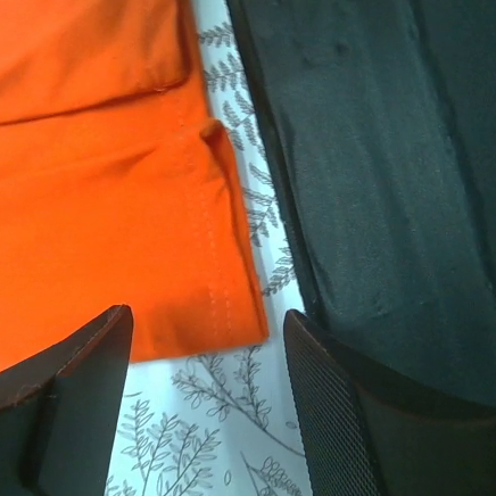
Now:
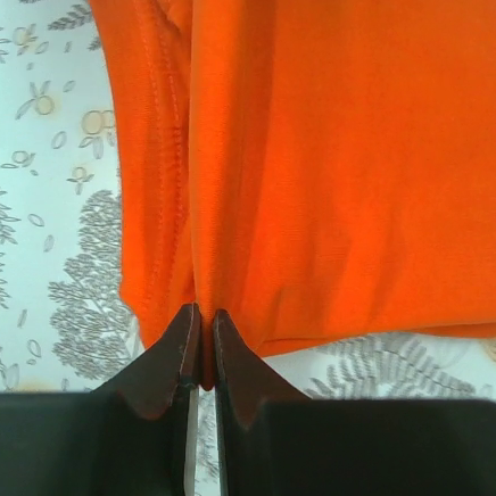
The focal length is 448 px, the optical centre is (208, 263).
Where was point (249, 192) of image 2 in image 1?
out of view
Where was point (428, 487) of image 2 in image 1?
on the gripper
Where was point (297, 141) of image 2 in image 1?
out of view
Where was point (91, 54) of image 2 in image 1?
out of view
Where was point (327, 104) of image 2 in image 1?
out of view
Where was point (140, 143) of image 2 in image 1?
out of view
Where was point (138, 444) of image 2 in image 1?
on the gripper
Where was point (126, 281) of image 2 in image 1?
out of view
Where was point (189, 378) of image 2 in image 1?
on the gripper
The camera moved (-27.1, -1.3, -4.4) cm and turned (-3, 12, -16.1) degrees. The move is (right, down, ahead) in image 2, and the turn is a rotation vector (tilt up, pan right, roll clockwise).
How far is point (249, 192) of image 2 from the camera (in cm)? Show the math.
Same point in image 1: out of view, so can't triangulate
Depth by eye ≈ 17.5 cm
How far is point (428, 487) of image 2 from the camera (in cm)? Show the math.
Same point in image 1: it moves with the camera, so can't triangulate
Depth by eye ≈ 2.9 cm
